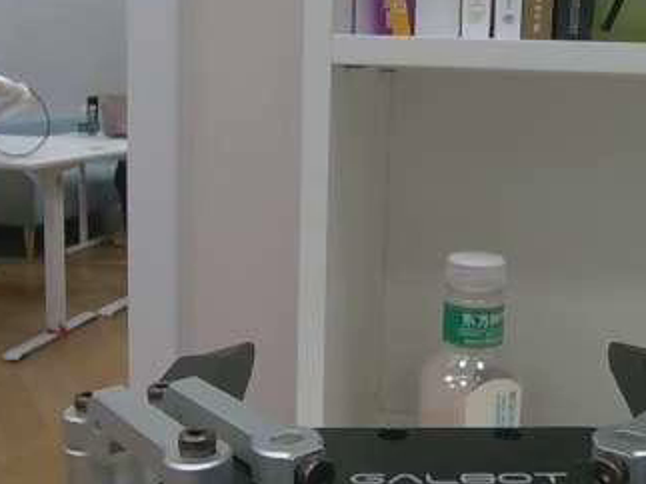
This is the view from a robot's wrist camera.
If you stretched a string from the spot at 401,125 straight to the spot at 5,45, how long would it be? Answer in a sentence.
I'd say 183.5 inches.
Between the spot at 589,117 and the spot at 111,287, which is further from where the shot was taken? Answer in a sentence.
That's the spot at 111,287.
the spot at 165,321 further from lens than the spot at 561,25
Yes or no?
Yes.
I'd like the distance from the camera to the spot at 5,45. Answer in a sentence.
It's 188.9 inches away.
